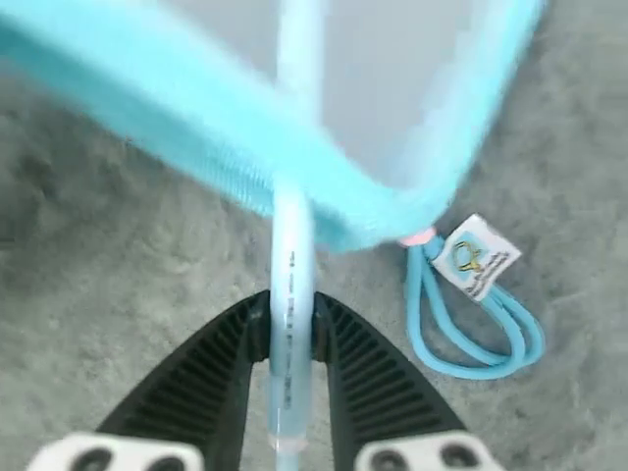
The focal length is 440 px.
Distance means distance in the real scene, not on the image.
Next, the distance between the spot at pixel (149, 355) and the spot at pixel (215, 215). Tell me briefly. roughly 2.8 inches
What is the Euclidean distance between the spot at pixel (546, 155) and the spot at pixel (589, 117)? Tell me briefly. My estimate is 0.9 inches.
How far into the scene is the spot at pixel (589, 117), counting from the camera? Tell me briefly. Roughly 7.5 inches.
